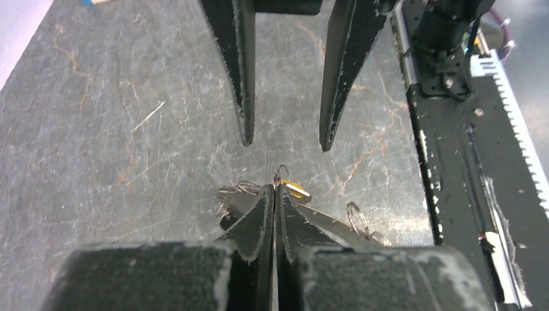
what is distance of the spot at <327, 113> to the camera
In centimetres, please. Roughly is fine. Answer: ~14 centimetres
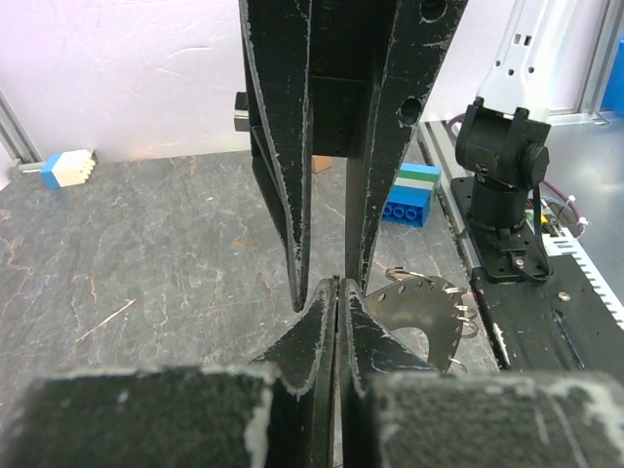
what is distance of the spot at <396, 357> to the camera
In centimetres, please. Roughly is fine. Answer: ~8 centimetres
